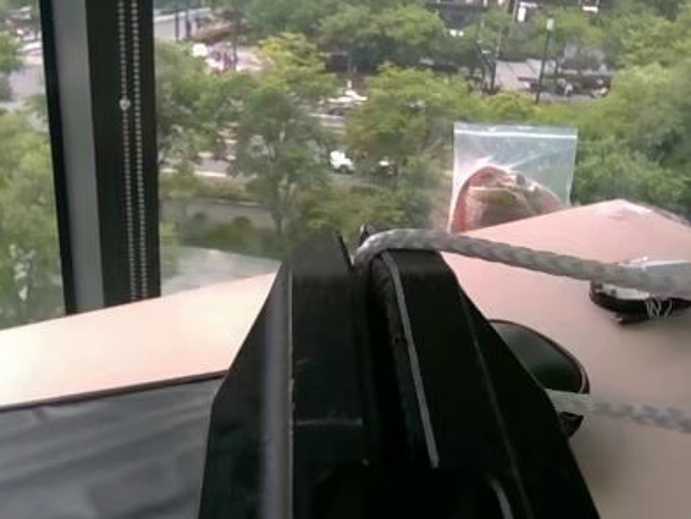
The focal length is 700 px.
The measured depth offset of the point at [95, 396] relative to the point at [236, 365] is 0.32 metres.
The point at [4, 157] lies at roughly 0.78 metres from the camera.
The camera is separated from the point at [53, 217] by 0.84 metres.
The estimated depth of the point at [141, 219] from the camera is 0.80 metres.
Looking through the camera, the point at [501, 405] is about 0.07 metres away.
